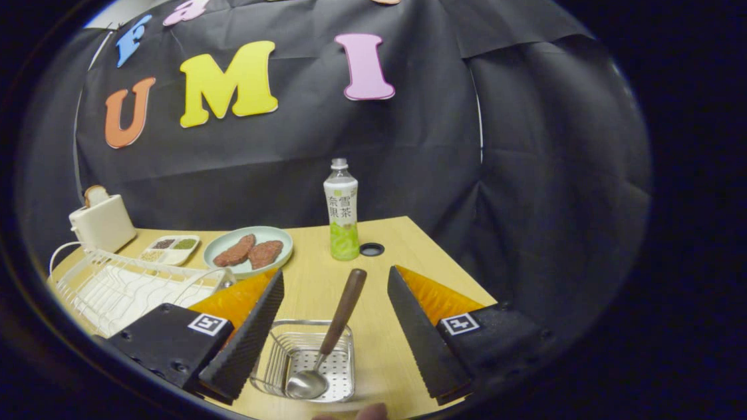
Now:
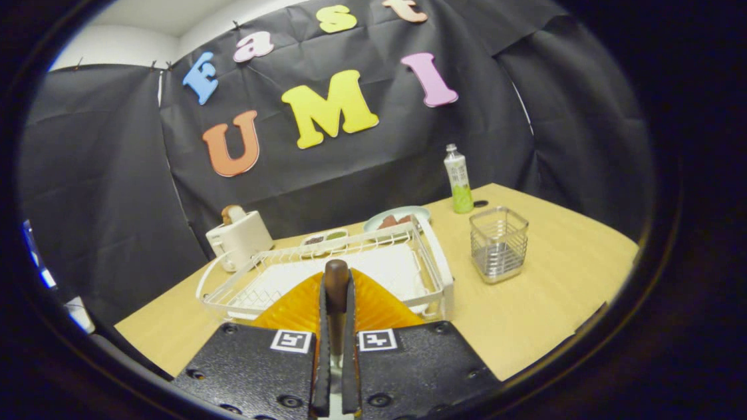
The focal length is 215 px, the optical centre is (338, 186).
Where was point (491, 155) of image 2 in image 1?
[418, 175]
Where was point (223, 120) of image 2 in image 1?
[127, 85]
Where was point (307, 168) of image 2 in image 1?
[185, 151]
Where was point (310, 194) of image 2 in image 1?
[181, 185]
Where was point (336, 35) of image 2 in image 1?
[274, 3]
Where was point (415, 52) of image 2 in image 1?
[359, 33]
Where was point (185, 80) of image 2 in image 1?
[119, 42]
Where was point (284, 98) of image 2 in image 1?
[183, 66]
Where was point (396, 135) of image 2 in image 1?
[294, 128]
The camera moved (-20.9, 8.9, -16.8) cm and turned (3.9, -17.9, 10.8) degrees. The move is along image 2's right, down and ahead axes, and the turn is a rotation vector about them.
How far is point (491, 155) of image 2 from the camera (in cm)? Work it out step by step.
Same point in image 1: (418, 175)
Lens distortion: too large to triangulate
Depth ≈ 75.2 cm
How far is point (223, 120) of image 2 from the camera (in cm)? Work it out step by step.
Same point in image 1: (127, 85)
Lens distortion: too large to triangulate
Depth ≈ 88.4 cm
